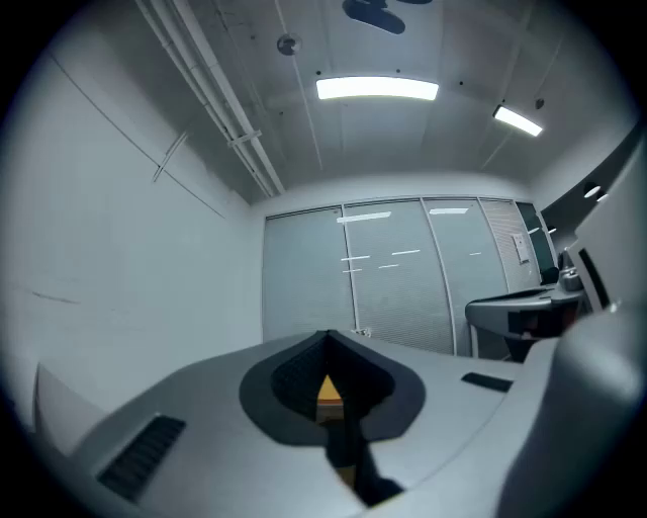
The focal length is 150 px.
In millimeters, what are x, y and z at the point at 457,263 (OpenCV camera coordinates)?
(1598, 65, 1484)

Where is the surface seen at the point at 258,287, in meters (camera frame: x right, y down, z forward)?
(-0.765, 0.347, 1.677)

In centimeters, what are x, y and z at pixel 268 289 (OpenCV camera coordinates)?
(-64.4, 36.8, 168.6)

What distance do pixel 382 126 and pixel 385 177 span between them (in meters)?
0.849

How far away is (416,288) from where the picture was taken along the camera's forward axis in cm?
148.8

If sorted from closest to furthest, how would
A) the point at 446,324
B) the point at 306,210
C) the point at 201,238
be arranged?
the point at 201,238
the point at 446,324
the point at 306,210

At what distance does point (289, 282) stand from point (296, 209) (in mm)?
941

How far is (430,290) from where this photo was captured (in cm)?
145.7

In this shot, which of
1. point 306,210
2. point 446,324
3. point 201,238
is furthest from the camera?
point 306,210

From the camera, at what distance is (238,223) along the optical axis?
5.710 feet

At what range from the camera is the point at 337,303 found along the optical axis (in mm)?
1562

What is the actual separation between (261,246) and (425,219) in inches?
83.14

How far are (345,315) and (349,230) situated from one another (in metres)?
0.969

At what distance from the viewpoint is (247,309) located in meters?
1.609

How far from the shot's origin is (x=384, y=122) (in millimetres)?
1736

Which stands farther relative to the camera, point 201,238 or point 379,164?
point 379,164

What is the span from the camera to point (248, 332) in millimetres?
1526

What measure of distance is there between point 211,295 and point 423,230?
239.1 cm

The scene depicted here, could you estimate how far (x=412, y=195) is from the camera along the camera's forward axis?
70.14 inches

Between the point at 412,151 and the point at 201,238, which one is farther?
the point at 412,151

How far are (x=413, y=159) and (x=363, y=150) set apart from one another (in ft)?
2.759

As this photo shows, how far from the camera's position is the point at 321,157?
2195 mm

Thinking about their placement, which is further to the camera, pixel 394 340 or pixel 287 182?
pixel 287 182
